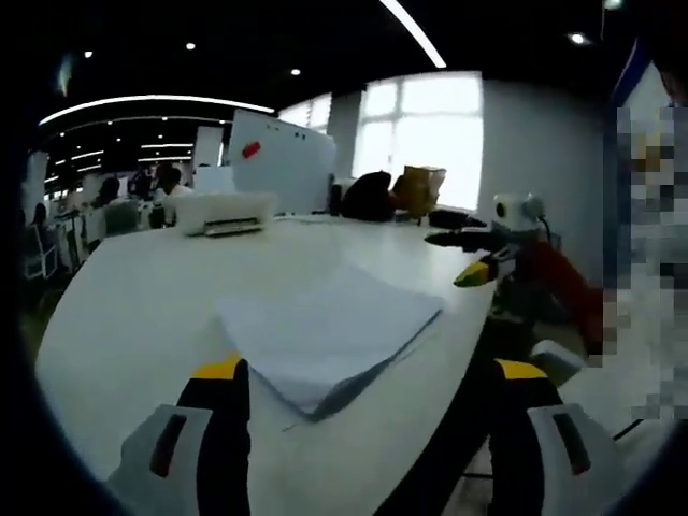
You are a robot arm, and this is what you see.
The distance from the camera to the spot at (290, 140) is 1.26 meters.
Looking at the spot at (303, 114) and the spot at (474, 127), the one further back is the spot at (303, 114).
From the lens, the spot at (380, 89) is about 2.60 meters away.
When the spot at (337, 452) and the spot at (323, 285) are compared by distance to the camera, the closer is the spot at (337, 452).
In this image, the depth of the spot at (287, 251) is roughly 0.59 meters.
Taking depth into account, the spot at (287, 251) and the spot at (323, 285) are 0.24 meters apart.
